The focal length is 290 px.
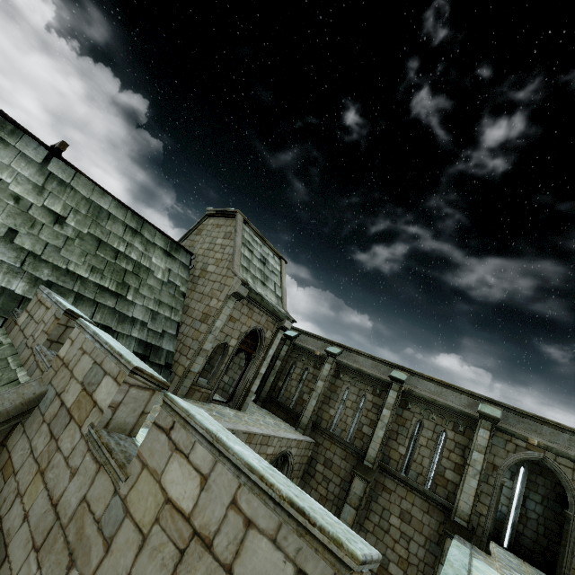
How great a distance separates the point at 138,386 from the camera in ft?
12.8

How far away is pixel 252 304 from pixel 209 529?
34.4 ft

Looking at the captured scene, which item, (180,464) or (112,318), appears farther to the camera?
(112,318)

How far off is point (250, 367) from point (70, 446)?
9957 mm

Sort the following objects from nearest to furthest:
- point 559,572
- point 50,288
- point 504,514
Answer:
point 50,288
point 559,572
point 504,514

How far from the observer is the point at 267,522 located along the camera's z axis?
2113mm

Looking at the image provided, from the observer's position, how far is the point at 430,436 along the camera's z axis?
1269cm

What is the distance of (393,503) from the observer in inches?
481

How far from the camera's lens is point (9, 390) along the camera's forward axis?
4.64m

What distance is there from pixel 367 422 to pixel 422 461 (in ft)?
8.88

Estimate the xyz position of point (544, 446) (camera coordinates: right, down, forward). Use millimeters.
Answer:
(9492, 5881, 10602)

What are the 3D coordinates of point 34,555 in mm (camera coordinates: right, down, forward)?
(-2746, 2911, 3121)

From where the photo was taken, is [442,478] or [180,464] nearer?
[180,464]

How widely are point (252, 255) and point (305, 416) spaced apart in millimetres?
9018

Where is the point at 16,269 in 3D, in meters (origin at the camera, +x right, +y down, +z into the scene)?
(-7.29, -0.47, 7.74)

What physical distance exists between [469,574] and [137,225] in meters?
15.2

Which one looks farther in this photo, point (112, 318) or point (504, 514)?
point (504, 514)

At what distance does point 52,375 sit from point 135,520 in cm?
331

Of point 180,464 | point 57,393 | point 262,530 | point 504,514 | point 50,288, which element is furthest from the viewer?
point 504,514

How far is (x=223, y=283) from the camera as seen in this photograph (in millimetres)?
12016

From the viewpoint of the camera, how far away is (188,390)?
1095 centimetres

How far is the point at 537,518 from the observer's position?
1208 centimetres

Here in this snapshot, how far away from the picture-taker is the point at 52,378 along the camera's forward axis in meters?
4.70
